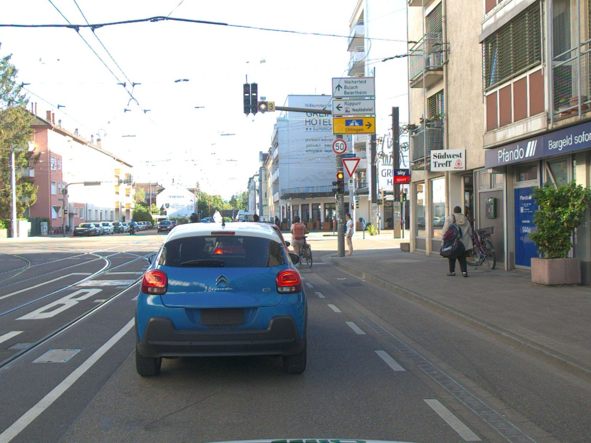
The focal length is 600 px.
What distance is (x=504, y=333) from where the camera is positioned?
7.64m

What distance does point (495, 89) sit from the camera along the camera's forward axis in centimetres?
1428

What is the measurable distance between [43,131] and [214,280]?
2731 inches

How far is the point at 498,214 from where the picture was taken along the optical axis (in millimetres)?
15759

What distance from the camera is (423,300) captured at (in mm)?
10962

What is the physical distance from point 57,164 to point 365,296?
66684 millimetres

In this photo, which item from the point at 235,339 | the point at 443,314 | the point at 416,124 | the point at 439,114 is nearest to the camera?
the point at 235,339

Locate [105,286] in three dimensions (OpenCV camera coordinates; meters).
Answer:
(-4.43, 1.43, 13.80)

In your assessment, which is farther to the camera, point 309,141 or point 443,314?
point 309,141

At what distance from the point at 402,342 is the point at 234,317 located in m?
3.09

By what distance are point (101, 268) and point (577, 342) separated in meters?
15.2

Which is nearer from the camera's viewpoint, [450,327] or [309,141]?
[450,327]

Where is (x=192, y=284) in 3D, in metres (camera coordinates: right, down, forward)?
(-0.96, 0.56, 5.53)

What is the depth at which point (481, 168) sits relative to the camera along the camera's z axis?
16.8 metres

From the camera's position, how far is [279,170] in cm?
7408

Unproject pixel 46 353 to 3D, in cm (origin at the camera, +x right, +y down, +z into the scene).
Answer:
(-289, 146, 690)

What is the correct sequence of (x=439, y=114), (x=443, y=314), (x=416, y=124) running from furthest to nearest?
(x=416, y=124), (x=439, y=114), (x=443, y=314)

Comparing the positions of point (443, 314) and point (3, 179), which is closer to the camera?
point (443, 314)

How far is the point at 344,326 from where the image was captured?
346 inches

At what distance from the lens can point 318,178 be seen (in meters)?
74.3

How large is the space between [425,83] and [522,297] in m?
11.6

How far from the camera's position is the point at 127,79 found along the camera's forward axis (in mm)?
16615

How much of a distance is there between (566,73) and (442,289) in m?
4.55
